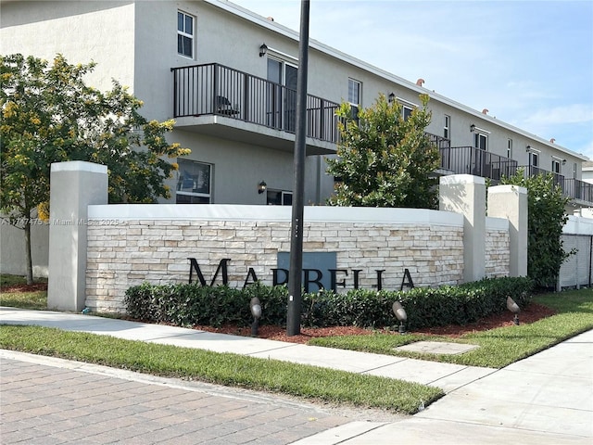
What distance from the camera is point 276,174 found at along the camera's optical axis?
61.0 ft

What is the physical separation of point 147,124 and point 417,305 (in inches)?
274

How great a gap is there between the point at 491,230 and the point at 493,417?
9.02m

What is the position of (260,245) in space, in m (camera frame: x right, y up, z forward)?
(-0.61, -0.39, 11.39)

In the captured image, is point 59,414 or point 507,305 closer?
point 59,414

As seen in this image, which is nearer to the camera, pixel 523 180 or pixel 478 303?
pixel 478 303

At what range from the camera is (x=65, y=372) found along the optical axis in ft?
24.7

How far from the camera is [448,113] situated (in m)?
27.4

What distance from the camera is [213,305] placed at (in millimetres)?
10703

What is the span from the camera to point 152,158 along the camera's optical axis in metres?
13.9

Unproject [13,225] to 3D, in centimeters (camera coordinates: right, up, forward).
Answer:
(-678, -8, 1591)

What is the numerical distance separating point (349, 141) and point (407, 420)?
29.9 ft

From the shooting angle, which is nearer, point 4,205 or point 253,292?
point 253,292

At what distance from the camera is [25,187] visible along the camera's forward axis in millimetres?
13875

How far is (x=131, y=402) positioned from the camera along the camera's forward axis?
20.6ft

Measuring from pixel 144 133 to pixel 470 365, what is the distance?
29.8 ft

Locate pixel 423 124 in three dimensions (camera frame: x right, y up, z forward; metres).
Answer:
(2.75, 2.11, 14.33)

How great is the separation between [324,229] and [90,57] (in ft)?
26.0

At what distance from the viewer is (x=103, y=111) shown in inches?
561

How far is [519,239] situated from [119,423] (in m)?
12.0

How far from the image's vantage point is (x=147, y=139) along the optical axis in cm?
1391

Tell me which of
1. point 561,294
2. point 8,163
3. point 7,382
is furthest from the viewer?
point 561,294

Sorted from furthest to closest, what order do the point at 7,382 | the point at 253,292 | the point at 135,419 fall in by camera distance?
the point at 253,292, the point at 7,382, the point at 135,419
